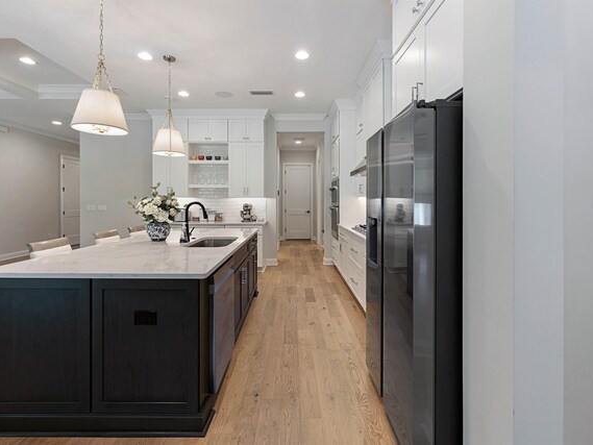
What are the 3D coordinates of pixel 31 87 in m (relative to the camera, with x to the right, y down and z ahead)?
(-4.10, -2.10, 5.05)

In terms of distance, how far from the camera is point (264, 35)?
10.8ft

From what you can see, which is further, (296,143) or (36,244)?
(296,143)

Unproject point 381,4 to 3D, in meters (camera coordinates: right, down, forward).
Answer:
(0.73, -1.87, 2.79)

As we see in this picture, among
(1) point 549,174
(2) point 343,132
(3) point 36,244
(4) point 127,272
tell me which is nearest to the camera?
(1) point 549,174

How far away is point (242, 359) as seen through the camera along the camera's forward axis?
2.53 meters

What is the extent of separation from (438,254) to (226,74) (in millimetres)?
3908

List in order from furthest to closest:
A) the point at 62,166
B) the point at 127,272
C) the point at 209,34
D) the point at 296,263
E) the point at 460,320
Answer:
the point at 62,166
the point at 296,263
the point at 209,34
the point at 127,272
the point at 460,320

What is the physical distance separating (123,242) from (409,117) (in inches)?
99.5

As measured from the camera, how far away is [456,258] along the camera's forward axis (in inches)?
52.2

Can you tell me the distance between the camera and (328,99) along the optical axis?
5.35m

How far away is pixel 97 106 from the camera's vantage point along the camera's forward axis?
85.2 inches

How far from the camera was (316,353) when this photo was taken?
8.61 feet

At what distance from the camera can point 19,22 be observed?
304 cm

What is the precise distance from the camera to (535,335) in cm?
101

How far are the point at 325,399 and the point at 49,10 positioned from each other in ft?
12.7

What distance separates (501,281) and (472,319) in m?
0.25

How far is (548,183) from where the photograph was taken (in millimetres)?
989

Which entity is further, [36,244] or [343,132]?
[343,132]

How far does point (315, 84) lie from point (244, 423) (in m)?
4.27

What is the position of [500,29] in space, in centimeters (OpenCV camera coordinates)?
(67, -63, 106)

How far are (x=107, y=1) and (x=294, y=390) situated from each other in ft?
11.1

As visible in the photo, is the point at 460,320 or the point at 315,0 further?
the point at 315,0
